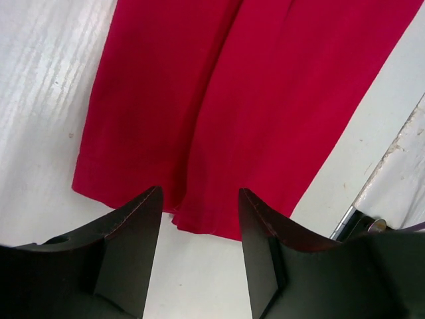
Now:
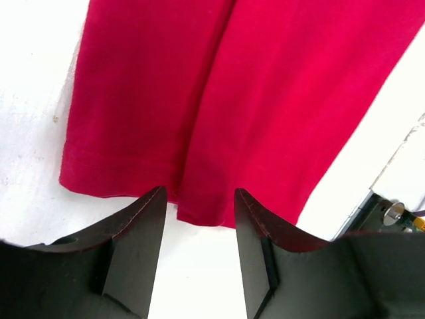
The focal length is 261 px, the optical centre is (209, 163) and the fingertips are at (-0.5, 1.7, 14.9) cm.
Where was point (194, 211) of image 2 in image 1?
[193, 218]
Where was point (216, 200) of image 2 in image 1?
[213, 208]
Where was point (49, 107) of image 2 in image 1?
[66, 125]
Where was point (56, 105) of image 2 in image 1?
[72, 123]
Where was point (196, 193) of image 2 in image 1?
[194, 201]
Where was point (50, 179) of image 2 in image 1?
[63, 186]
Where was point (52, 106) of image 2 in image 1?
[69, 124]
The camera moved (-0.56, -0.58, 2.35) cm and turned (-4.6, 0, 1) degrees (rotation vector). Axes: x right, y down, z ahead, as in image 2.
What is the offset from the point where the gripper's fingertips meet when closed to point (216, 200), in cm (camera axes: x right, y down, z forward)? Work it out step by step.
Same point in image 1: (213, 208)
Lens distortion: too large to triangulate
Depth by eye ~ 17.8 cm
Right of the camera = (x - centre x) * depth / focal length = (216 - 209) * 17.8 / 261 = 0.5 cm
Down from the camera = (y - centre y) * depth / focal length = (200 - 163) * 17.8 / 261 = 2.5 cm
From the fingertips = (right, down, depth) - fingertips = (0.5, 2.5, 17.8) - (-0.5, 1.7, 14.9) = (1.0, 0.8, 2.9) cm
Between the fingers? no
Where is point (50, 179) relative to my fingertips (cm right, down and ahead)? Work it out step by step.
Same point in image 1: (63, 186)
Lens distortion: small
With the camera's turn undone = (63, 186) rotated by (4.6, 0, -1) degrees = (64, 168)
Disparity in x = 64 - 50 = 14 px
Pixels from centre = 64 - 209 = -145 px
Depth = (focal length * move right - pixels from centre * move ahead) / disparity = (261 * (-0.56) - (-145) * 2.35) / 14 = (-146.16 - (-340.75)) / 14 = 194.59 / 14 = 13.9 cm
Right of the camera = (x - centre x) * depth / focal length = (50 - 209) * 13.9 / 261 = -8.5 cm
Down from the camera = (y - centre y) * depth / focal length = (179 - 163) * 13.9 / 261 = 0.9 cm
From the fingertips = (right, down, depth) - fingertips = (-8.5, 0.9, 13.9) - (-0.5, 1.7, 14.9) = (-8.0, -0.8, -1.0) cm
Between the fingers? no
